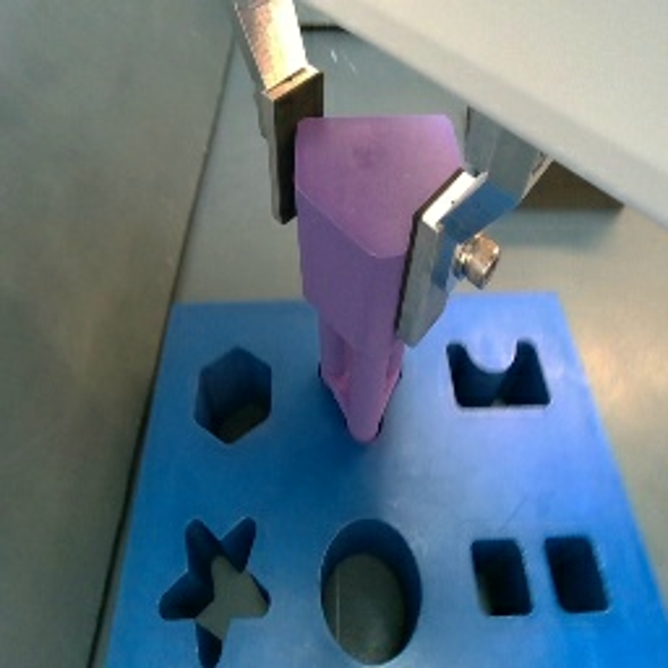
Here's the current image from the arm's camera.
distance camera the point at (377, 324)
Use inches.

5.8 inches

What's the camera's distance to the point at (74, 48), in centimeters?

28.8 centimeters

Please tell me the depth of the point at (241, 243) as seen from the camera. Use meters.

0.331 meters

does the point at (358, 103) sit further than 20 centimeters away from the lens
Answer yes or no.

Yes

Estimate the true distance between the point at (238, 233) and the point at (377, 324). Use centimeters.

21.8 centimeters

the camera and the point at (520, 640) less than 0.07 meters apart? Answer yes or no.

No

